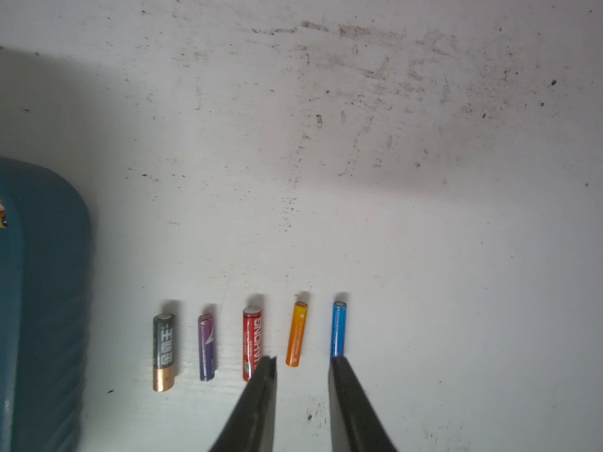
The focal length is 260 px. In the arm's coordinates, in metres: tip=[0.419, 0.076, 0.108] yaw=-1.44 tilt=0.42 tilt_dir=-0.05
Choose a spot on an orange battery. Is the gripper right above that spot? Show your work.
Orange battery: pixel (299, 308)
Where the gripper would land: (287, 286)
Error right in the image ≈ 0.008 m
Error up in the image ≈ -0.012 m
Image right, in the arm's axes = (cos(yaw), sin(yaw)) = (cos(-1.44), sin(-1.44)) = (0.130, -0.991)
Image up, in the arm's axes = (-sin(yaw), cos(yaw)) = (0.991, 0.130)
Move = error right · image right + error up · image up = 0.008 · (0.130, -0.991) + (-0.012) · (0.991, 0.130) = (-0.011, -0.009) m
Target = tip + move = (0.419, 0.076) + (-0.011, -0.009) = (0.408, 0.067) m
Distance to move = √((-0.011)² + (-0.009)²) = 0.014 m
Lined up (within 0.02 m)? 0.014 < 0.02, so yes
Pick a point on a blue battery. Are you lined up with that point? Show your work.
Blue battery: pixel (338, 308)
Where the gripper would land: (287, 286)
Error right in the image ≈ 0.038 m
Error up in the image ≈ -0.013 m
Image right, in the arm's axes = (cos(yaw), sin(yaw)) = (cos(-1.44), sin(-1.44)) = (0.130, -0.991)
Image up, in the arm's axes = (-sin(yaw), cos(yaw)) = (0.991, 0.130)
Move = error right · image right + error up · image up = 0.038 · (0.130, -0.991) + (-0.013) · (0.991, 0.130) = (-0.008, -0.039) m
Target = tip + move = (0.419, 0.076) + (-0.008, -0.039) = (0.411, 0.037) m
Distance to move = √((-0.008)² + (-0.039)²) = 0.040 m
Lined up (within 0.02 m)? 0.040 ≥ 0.02, so no
